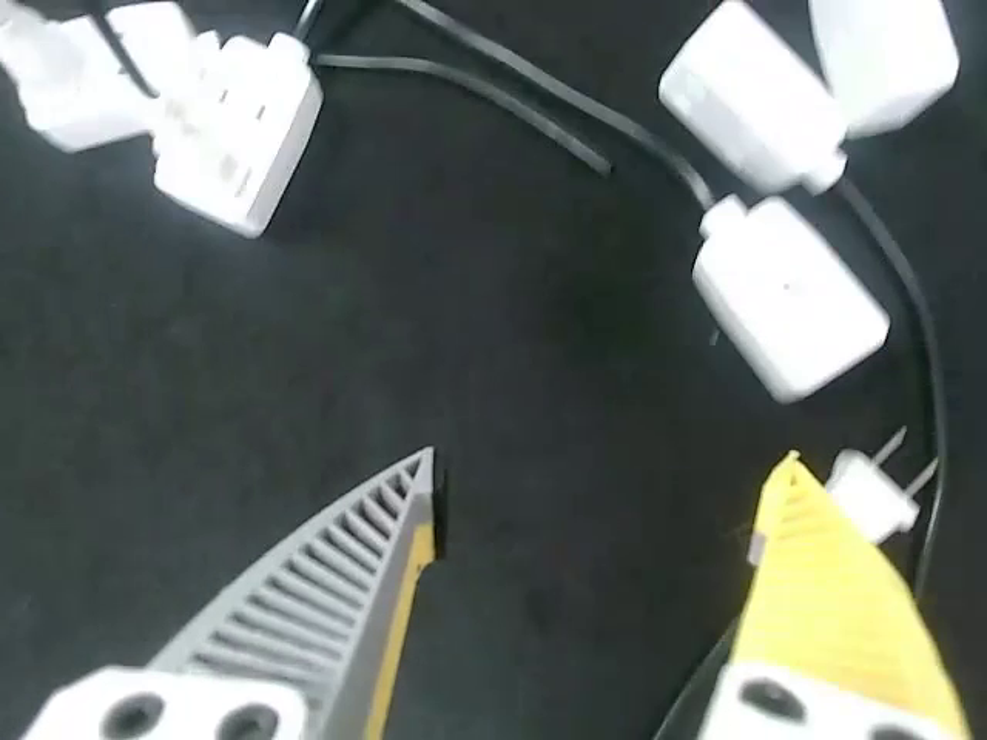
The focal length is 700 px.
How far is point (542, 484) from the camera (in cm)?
21.0
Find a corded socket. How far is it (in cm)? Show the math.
Location: (799, 316)
Edge pixels: (717, 206), (842, 372)
Size in pixels = sqrt((842 - 717)**2 + (372 - 206)**2) = 208 px
Actual size ~ 5.7 cm
Distance from the camera = focal length * actual size / size in pixels = 700 * 5.7 / 208 = 19.2 cm
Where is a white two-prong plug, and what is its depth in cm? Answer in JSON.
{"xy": [882, 507], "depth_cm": 19.9}
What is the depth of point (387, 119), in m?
0.219
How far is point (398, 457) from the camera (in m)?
0.211
